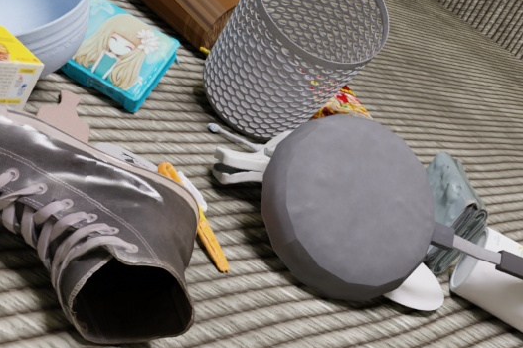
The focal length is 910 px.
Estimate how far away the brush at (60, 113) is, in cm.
84.9
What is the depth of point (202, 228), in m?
0.801
